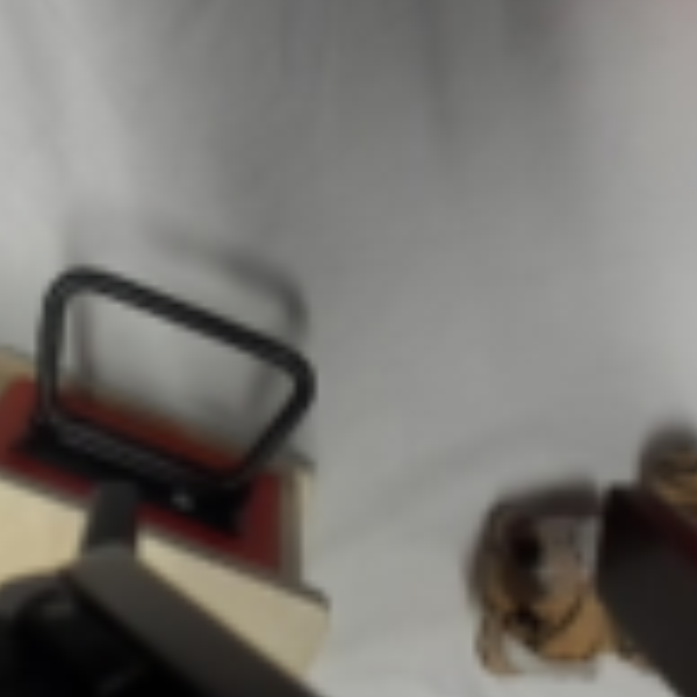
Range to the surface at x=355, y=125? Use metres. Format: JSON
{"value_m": 0.341}
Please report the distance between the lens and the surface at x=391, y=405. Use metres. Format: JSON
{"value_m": 0.370}
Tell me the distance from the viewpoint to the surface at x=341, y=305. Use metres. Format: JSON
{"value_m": 0.358}
